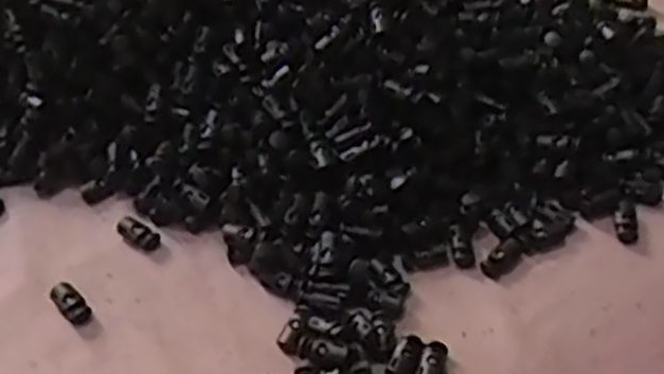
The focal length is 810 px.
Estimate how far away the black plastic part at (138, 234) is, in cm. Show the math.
Opposite edges: (118, 221), (159, 248)
Real span ≈ 3.1 cm
Span in the image = sqrt((159 - 118)^2 + (248 - 221)^2) = 49 px
Depth = focal length * real span / span in the image = 810 * 3.1 / 49 = 51.2 cm
